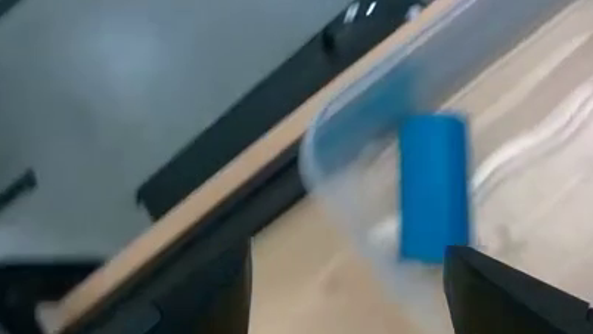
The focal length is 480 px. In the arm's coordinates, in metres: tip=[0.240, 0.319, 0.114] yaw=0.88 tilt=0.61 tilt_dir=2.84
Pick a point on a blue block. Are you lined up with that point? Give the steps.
Blue block: at (432, 186)
Where the gripper would land if it went straight down: (382, 278)
Error right in the image ≈ 0.025 m
Error up in the image ≈ 0.035 m
Image right, in the arm's axes = (cos(yaw), sin(yaw)) = (cos(0.88), sin(0.88)) = (0.637, 0.771)
Image up, in the arm's axes = (-sin(yaw), cos(yaw)) = (-0.771, 0.637)
Move = error right * image right + error up * image up = 0.025 * (0.637, 0.771) + 0.035 * (-0.771, 0.637) = (-0.011, 0.042) m
Target = tip + move = (0.240, 0.319) + (-0.011, 0.042) = (0.229, 0.361) m
Distance to move = sqrt((-0.011)^2 + 0.042^2) = 0.043 m
Lined up (within 0.02 m)? 0.043 >= 0.02, so no
